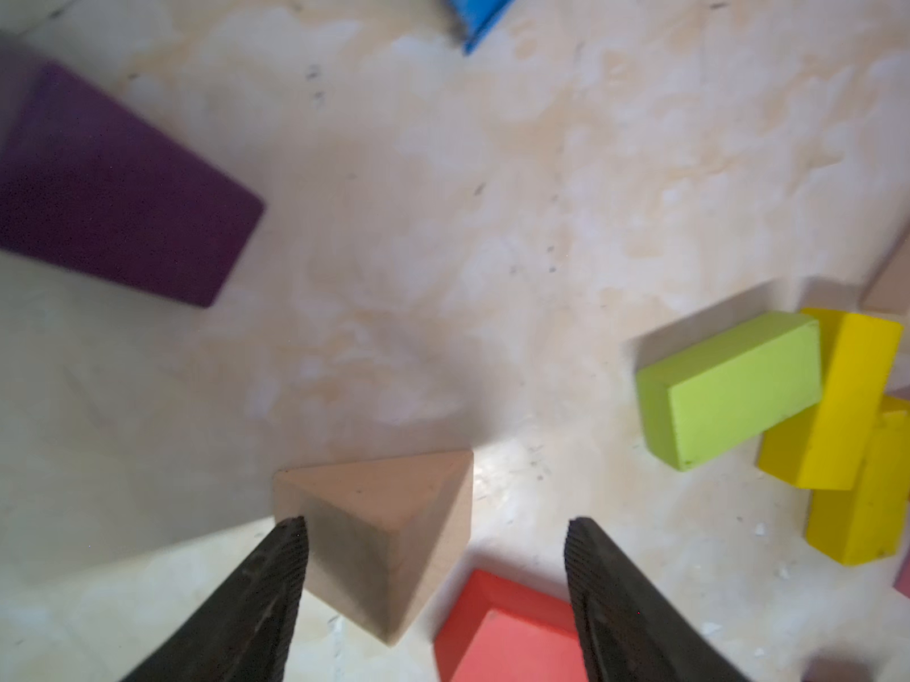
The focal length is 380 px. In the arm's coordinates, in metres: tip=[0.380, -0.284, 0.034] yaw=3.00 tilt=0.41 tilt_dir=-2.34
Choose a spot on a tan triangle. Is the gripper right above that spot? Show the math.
Tan triangle: pixel (382, 530)
Going straight down, the gripper lands at: (431, 543)
Gap right in the picture ≈ -0.014 m
Gap up in the picture ≈ 0.011 m
Picture right, in the arm's axes = (cos(yaw), sin(yaw)) = (cos(3.00), sin(3.00)) = (-0.990, 0.141)
Picture up, in the arm's axes = (-sin(yaw), cos(yaw)) = (-0.141, -0.990)
Move = gap right × picture right + gap up × picture up = -0.014 × (-0.990, 0.141) + 0.011 × (-0.141, -0.990) = (0.012, -0.013) m
Target = tip + move = (0.380, -0.284) + (0.012, -0.013) = (0.392, -0.297) m
Length of the move = √(0.012² + (-0.013)²) = 0.018 m
Lined up (within 0.02 m)? 0.018 < 0.02, so yes
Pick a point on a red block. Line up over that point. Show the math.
Red block: pixel (508, 639)
Going straight down, the gripper lands at: (431, 543)
Gap right in the picture ≈ 0.026 m
Gap up in the picture ≈ -0.041 m
Picture right, in the arm's axes = (cos(yaw), sin(yaw)) = (cos(3.00), sin(3.00)) = (-0.990, 0.141)
Picture up, in the arm's axes = (-sin(yaw), cos(yaw)) = (-0.141, -0.990)
Move = gap right × picture right + gap up × picture up = 0.026 × (-0.990, 0.141) + (-0.041) × (-0.141, -0.990) = (-0.020, 0.044) m
Target = tip + move = (0.380, -0.284) + (-0.020, 0.044) = (0.360, -0.240) m
Length of the move = √((-0.020)² + 0.044²) = 0.048 m
Already lined up (within 0.02 m)? 0.048 ≥ 0.02, so no
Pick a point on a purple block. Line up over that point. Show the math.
Purple block: pixel (99, 195)
Going straight down, the gripper lands at: (431, 543)
Gap right in the picture ≈ -0.061 m
Gap up in the picture ≈ 0.075 m
Picture right, in the arm's axes = (cos(yaw), sin(yaw)) = (cos(3.00), sin(3.00)) = (-0.990, 0.141)
Picture up, in the arm's axes = (-sin(yaw), cos(yaw)) = (-0.141, -0.990)
Move = gap right × picture right + gap up × picture up = -0.061 × (-0.990, 0.141) + 0.075 × (-0.141, -0.990) = (0.050, -0.083) m
Target = tip + move = (0.380, -0.284) + (0.050, -0.083) = (0.430, -0.367) m
Length of the move = √(0.050² + (-0.083)²) = 0.097 m
Already lined up (within 0.02 m)? 0.097 ≥ 0.02, so no
